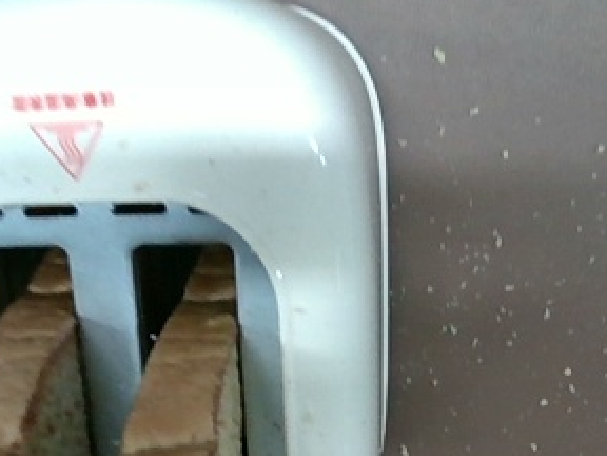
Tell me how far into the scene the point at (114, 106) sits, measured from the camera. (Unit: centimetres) 18.8 centimetres
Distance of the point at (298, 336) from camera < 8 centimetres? no
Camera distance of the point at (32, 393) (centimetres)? 17.3 centimetres
